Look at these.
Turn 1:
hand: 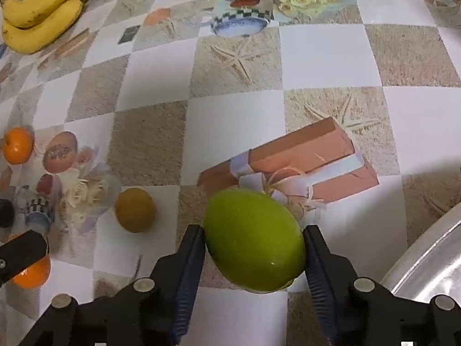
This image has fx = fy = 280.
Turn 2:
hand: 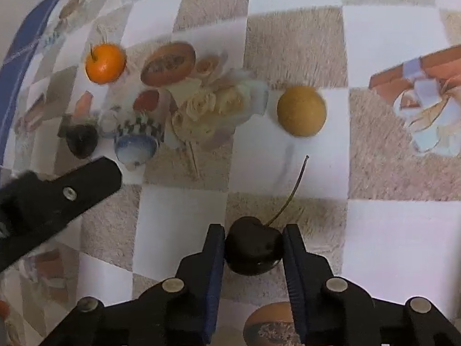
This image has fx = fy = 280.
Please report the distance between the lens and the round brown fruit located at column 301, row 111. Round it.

13 cm

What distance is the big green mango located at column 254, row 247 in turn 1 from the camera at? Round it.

10 cm

